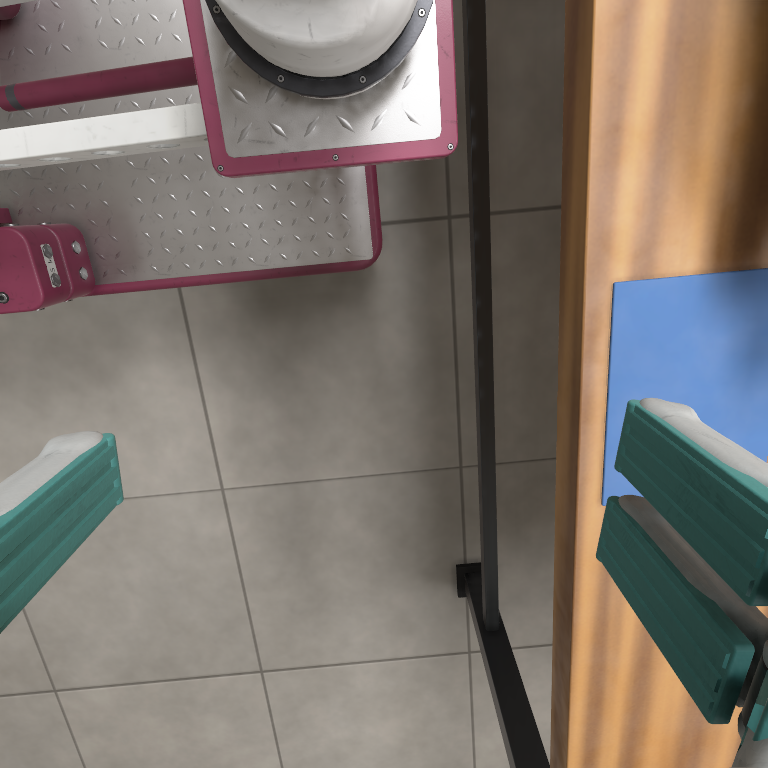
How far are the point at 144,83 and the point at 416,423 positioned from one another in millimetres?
874

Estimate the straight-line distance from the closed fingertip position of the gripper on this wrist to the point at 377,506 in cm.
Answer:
124.1

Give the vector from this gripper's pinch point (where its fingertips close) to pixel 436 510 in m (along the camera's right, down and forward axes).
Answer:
(0.140, 0.305, 1.215)

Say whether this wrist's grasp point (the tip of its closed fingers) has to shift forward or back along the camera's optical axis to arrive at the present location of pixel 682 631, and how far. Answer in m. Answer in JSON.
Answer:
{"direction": "back", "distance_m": 0.029}

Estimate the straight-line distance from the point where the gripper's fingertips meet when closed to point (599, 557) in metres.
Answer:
0.064

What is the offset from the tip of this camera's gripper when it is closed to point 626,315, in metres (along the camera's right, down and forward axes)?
(0.176, -0.071, 0.241)

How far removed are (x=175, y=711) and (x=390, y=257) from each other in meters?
1.453

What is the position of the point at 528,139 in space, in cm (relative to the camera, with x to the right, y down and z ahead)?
(29.7, -50.2, 106.8)

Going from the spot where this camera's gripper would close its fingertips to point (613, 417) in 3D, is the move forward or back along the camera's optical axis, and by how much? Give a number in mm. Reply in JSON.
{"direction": "forward", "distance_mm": 266}

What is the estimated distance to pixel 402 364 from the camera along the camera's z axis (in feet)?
3.985

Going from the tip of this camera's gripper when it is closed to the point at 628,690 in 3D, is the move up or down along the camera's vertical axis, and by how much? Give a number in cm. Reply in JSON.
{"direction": "down", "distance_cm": 26.6}

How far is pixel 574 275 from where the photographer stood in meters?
0.380

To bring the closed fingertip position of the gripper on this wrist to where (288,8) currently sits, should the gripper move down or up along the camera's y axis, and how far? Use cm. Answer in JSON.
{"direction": "up", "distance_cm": 23.6}

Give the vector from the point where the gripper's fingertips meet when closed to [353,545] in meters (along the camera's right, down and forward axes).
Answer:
(-0.077, 0.404, 1.242)

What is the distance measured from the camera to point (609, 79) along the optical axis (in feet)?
1.063

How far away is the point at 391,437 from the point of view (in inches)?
50.14

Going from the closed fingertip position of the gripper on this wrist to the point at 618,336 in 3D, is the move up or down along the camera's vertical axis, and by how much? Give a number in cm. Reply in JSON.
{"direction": "up", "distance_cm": 5.6}

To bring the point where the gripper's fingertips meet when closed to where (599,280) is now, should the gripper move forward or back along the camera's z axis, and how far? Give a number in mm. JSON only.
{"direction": "forward", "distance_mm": 235}

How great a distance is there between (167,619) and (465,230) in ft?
4.213

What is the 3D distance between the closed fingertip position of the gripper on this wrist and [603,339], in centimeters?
30.3
